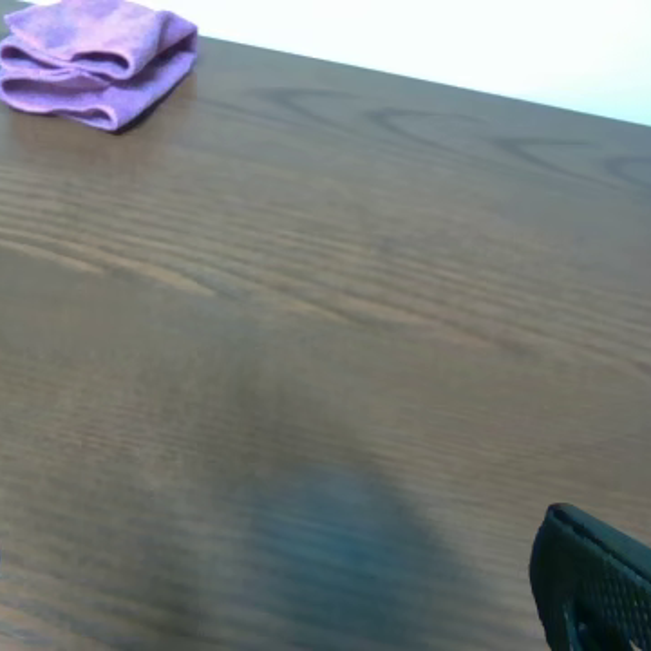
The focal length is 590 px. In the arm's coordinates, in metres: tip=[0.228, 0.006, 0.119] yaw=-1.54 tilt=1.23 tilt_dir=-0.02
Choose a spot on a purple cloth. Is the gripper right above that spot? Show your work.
Purple cloth: pixel (96, 55)
Where the gripper would land: below the image
Offset right in the image ≈ -0.104 m
Offset up in the image ≈ 0.373 m
Image right, in the arm's axes = (cos(yaw), sin(yaw)) = (cos(-1.54), sin(-1.54)) = (0.031, -1.000)
Image up, in the arm's axes = (-sin(yaw), cos(yaw)) = (1.000, 0.031)
Move = offset right · image right + offset up · image up = -0.104 · (0.031, -1.000) + 0.373 · (1.000, 0.031) = (0.370, 0.116) m
Goal = tip + move = (0.228, 0.006) + (0.370, 0.116) = (0.598, 0.122) m
Length of the move = √(0.370² + 0.116²) = 0.388 m
Lined up (within 0.02 m)? 0.388 ≥ 0.02, so no
